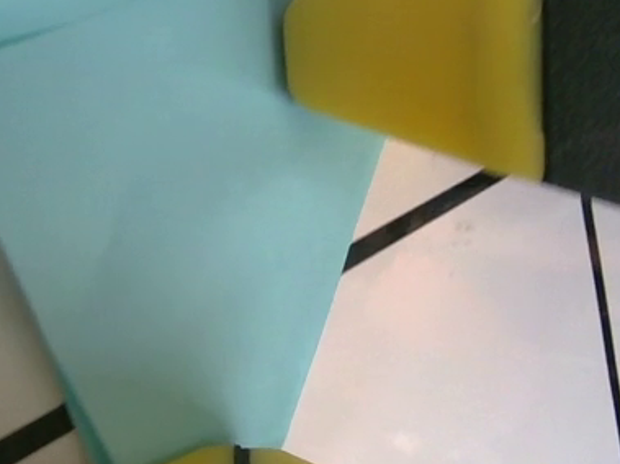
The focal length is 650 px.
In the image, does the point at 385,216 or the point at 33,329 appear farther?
the point at 385,216

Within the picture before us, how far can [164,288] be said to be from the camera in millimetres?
86

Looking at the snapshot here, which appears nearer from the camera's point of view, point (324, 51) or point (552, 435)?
point (324, 51)

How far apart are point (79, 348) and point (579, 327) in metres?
0.116

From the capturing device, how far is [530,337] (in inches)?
5.53

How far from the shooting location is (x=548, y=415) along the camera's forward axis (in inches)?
5.79

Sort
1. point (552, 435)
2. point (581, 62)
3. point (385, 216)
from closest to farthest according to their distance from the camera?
point (581, 62)
point (385, 216)
point (552, 435)

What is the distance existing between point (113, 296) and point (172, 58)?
0.106ft

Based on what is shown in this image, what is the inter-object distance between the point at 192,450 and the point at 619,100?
6.8 centimetres

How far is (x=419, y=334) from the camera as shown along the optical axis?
0.119 m

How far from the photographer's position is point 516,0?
6.5 centimetres

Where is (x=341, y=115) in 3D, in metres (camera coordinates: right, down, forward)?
(0.004, -0.016, 0.088)

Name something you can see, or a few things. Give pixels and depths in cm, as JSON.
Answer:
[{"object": "paper", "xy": [172, 227], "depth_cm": 8.6}]

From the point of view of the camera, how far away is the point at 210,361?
9.1cm

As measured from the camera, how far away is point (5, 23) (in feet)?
0.233

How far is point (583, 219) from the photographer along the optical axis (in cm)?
15.0

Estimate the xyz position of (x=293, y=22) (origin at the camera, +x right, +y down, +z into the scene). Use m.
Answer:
(-0.002, -0.029, 0.091)
